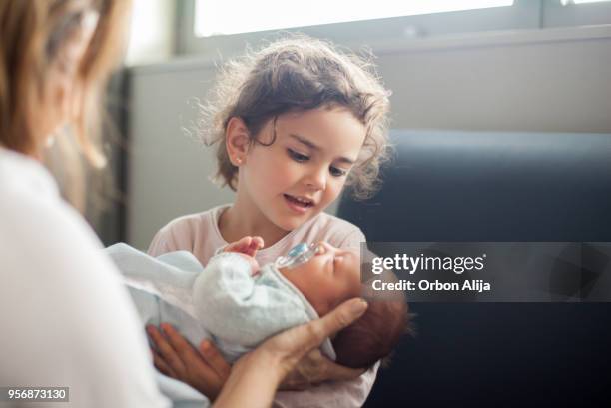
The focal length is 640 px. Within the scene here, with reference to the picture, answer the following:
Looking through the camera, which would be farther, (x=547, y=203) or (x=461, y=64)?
(x=461, y=64)

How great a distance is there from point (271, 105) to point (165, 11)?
425mm

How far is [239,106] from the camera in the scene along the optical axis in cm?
82

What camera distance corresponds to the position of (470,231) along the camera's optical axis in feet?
2.51

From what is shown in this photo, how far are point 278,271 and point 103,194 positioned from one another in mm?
462

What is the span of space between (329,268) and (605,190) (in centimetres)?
32

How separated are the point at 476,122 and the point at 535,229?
190 mm

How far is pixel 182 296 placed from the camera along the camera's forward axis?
731mm

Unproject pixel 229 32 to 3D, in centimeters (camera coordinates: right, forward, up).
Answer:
(-12, 103, 28)

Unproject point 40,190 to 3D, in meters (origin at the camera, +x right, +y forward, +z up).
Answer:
(-0.17, 0.40, 0.01)

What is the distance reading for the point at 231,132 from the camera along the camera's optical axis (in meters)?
0.83

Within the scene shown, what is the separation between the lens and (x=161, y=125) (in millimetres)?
1043

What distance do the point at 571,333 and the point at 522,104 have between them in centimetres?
30

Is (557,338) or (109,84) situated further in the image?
(109,84)

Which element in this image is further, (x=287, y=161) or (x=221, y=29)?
(x=221, y=29)

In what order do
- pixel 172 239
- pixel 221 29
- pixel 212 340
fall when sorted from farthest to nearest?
pixel 221 29 → pixel 172 239 → pixel 212 340

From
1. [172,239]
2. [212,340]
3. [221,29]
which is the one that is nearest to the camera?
[212,340]

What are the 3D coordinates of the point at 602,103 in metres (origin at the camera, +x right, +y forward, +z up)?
(0.36, 0.78, 0.12)

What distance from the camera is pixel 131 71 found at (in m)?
1.11

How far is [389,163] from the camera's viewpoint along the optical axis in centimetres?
81

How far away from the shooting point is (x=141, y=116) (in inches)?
42.8

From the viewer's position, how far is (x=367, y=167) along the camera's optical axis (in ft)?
2.62

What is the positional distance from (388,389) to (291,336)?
0.53ft
